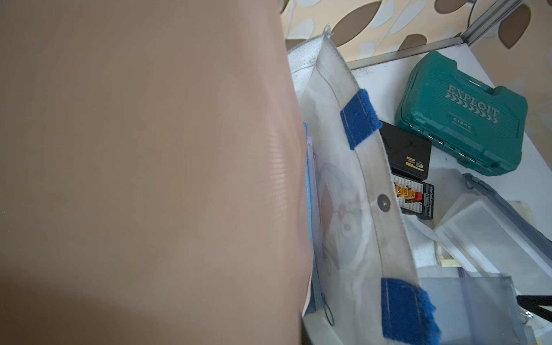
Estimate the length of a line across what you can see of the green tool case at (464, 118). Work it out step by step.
Physical size ≈ 17.8 cm
Edge pixels: (447, 152), (483, 83)
Apparent size = √((483 - 447)² + (152 - 83)²) = 78 px
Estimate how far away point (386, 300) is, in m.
0.151
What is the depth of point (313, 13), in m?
0.341
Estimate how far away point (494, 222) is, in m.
0.352
